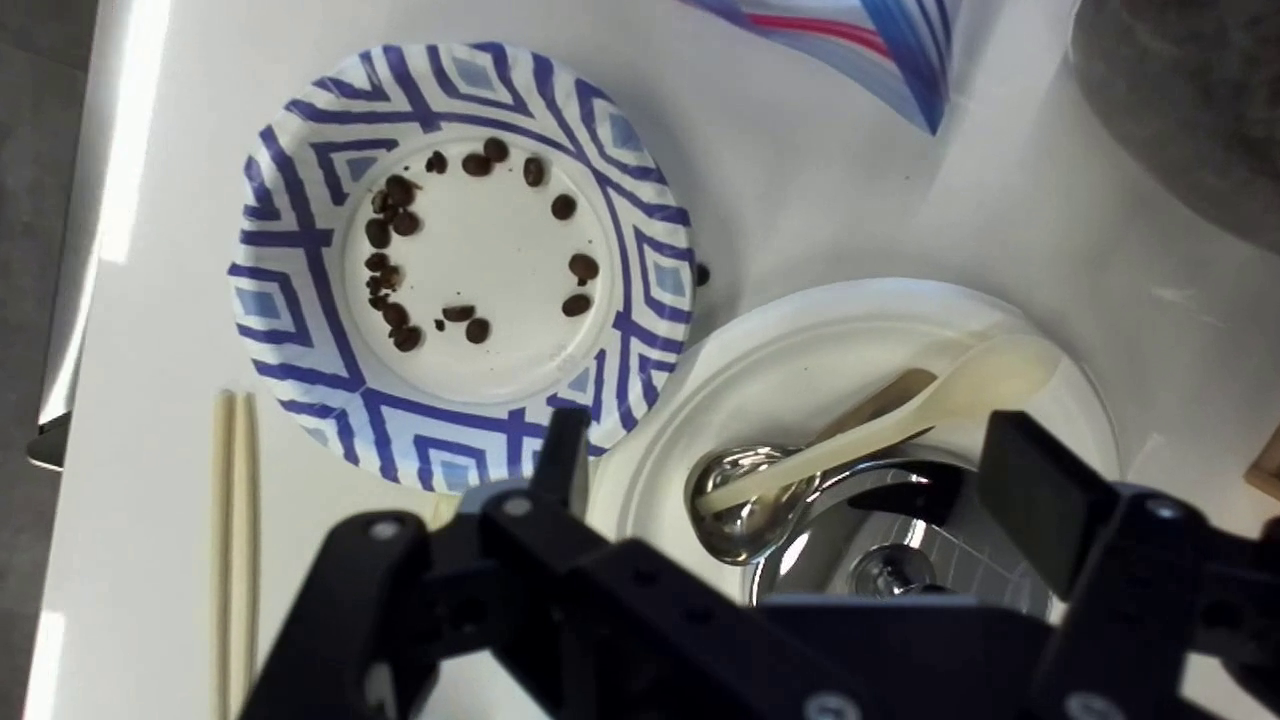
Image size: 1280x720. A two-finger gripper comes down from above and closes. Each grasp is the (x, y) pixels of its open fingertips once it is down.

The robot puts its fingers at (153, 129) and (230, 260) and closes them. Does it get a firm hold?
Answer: No

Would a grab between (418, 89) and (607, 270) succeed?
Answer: No

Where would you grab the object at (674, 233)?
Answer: [[367, 39], [451, 216]]

